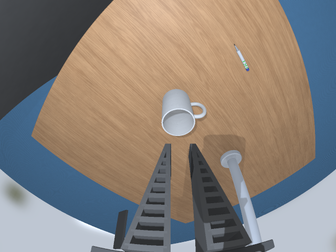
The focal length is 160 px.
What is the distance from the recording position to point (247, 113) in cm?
48.7

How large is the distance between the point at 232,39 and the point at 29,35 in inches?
23.83

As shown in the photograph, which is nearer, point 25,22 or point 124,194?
point 25,22

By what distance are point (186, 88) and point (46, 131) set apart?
1.893 ft

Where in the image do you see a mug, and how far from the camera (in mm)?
[179, 117], 458 mm

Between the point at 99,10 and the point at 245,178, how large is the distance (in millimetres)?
1145

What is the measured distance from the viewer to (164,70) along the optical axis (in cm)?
40.7

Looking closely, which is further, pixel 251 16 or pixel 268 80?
pixel 268 80

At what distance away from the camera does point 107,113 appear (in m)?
0.48

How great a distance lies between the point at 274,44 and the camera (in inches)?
13.69

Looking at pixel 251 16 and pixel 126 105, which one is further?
pixel 126 105

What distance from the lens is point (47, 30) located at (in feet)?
1.24

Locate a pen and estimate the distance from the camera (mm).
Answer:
(242, 58), 373 mm

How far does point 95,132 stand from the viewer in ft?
1.74

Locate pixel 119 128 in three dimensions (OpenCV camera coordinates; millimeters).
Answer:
(-163, 8, 520)

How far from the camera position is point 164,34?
351 mm

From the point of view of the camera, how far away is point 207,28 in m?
0.34

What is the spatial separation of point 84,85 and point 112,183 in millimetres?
502

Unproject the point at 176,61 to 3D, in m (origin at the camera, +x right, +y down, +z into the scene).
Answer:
(0.023, -0.169, 0.393)
